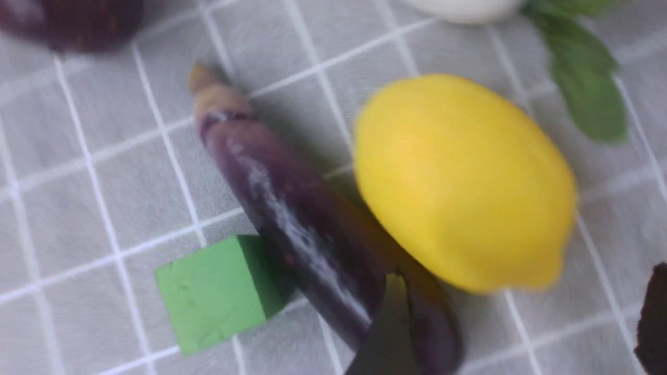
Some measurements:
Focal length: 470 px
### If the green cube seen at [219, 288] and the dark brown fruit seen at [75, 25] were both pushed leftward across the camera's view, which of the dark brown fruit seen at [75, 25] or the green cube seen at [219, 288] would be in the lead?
the dark brown fruit

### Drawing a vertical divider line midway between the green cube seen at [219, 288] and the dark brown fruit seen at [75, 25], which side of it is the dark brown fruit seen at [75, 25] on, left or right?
left

